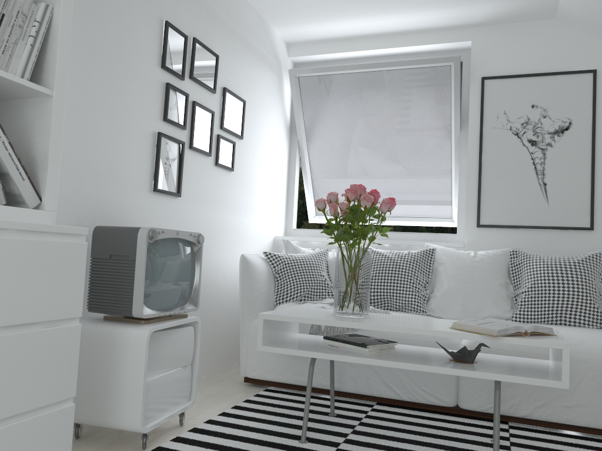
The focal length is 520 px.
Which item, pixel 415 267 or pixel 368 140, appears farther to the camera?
pixel 368 140

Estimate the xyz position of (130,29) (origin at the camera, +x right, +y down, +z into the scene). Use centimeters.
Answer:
(-80, -92, 244)

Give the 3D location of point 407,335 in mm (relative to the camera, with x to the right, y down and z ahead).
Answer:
(559, 577, 2730)

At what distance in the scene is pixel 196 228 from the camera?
9.94 feet

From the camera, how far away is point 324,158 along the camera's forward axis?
4.36m

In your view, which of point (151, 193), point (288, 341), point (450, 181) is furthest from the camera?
point (450, 181)

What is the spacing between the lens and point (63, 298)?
154cm

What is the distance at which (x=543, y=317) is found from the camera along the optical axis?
2.91 metres

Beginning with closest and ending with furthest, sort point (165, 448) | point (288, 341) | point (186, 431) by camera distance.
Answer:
point (165, 448)
point (186, 431)
point (288, 341)

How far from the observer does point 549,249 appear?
348 cm

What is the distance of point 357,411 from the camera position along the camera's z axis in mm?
2627

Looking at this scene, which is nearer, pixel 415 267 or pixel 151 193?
pixel 151 193

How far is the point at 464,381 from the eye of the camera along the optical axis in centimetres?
260

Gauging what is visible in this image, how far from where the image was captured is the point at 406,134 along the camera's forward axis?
159 inches

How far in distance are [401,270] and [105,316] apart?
73.8 inches

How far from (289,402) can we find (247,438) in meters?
0.59

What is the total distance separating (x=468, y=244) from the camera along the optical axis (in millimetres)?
3663

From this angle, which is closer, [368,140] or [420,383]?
[420,383]

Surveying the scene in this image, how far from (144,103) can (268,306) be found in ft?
4.53

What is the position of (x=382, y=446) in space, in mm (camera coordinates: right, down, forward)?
(336, 913, 2151)

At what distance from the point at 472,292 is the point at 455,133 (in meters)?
1.36

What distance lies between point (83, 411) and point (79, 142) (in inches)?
42.0

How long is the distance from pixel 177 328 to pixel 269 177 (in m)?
1.97
